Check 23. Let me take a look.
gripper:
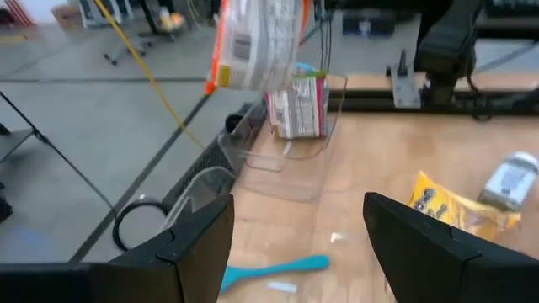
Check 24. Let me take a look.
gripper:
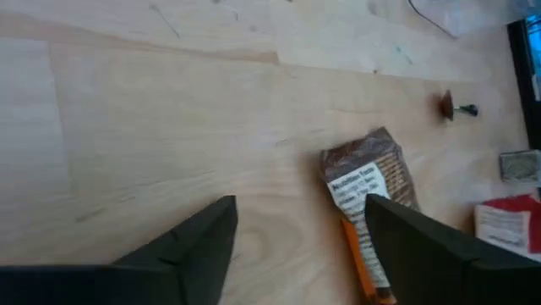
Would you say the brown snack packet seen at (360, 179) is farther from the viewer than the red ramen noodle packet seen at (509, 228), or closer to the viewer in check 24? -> closer
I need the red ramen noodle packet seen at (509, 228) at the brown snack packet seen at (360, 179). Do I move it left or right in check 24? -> left
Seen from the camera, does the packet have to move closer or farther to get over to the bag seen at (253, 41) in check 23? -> closer
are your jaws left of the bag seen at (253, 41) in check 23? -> no
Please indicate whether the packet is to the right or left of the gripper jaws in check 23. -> right
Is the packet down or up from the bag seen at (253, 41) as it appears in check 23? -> down
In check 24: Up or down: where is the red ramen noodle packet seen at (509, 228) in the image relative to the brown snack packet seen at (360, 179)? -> down
